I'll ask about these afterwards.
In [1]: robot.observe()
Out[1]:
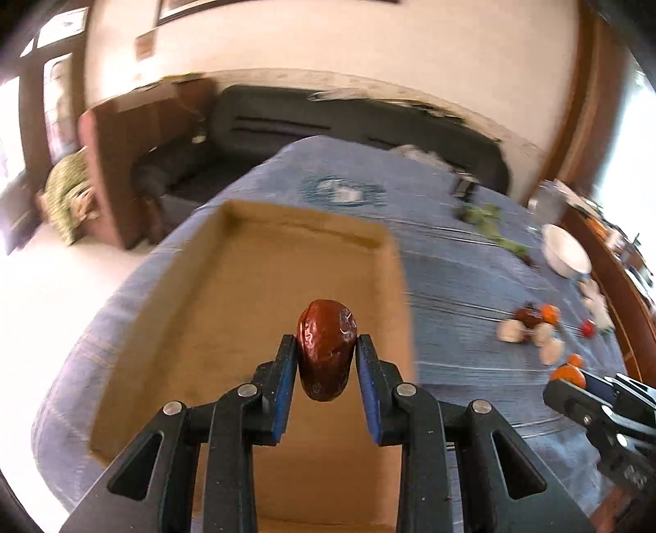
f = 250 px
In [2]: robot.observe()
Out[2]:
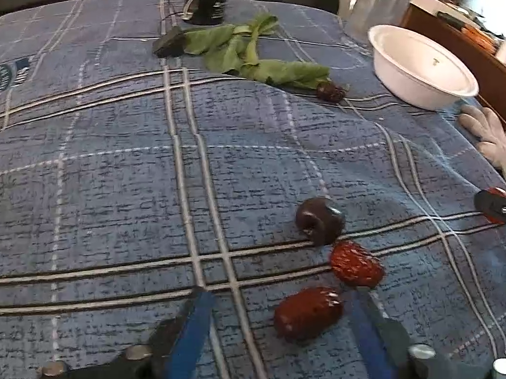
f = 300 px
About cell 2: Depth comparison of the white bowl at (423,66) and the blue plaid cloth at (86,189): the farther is the white bowl.
